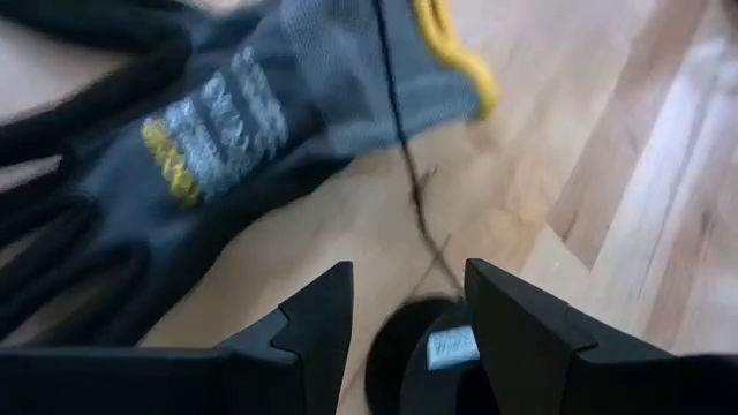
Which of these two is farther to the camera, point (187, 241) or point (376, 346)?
point (376, 346)

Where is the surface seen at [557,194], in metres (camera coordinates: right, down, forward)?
(0.104, -0.009, 0.208)

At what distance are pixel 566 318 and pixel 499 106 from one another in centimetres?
15.4

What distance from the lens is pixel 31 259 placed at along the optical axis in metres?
0.099

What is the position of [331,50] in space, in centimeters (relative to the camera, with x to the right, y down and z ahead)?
(-1.3, -5.3, 12.2)

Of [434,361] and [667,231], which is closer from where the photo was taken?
[434,361]

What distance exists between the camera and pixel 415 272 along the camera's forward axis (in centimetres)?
16.6

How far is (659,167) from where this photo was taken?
0.823 ft

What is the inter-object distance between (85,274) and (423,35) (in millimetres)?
129

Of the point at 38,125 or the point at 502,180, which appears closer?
the point at 38,125

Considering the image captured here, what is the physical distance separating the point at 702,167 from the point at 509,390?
0.984 ft

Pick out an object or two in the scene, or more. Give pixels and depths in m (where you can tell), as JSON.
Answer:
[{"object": "yellow cuff", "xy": [486, 87], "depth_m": 0.124}, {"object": "white label", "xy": [432, 345], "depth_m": 0.164}, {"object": "thin dark wire", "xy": [406, 156]}]

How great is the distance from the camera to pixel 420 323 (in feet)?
0.537

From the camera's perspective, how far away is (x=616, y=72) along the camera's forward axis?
0.243 meters

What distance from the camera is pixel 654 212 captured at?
243 mm

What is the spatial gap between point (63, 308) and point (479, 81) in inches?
5.58

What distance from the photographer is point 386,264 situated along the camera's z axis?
161 mm

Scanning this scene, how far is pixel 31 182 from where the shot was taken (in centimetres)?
10.3
